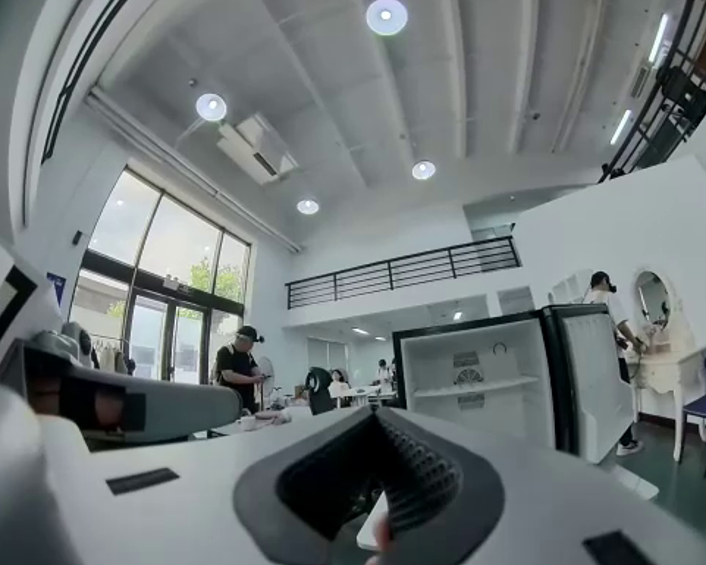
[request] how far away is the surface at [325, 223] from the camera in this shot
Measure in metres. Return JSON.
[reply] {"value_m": 6.23}
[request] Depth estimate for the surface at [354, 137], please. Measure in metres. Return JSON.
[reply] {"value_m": 4.46}
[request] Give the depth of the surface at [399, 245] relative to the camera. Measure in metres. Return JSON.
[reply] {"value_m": 5.18}
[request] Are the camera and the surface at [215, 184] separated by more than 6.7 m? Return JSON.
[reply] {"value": false}
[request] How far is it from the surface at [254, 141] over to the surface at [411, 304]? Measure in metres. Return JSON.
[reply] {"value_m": 4.60}
